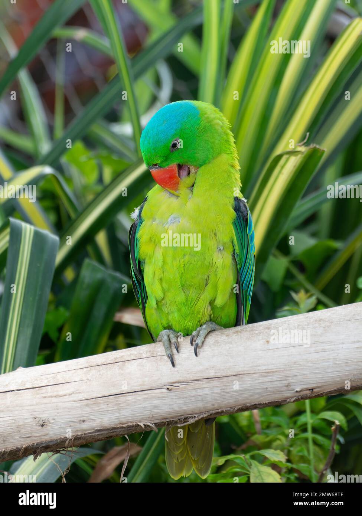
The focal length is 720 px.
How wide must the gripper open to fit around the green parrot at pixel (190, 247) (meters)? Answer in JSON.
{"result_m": 0.085}
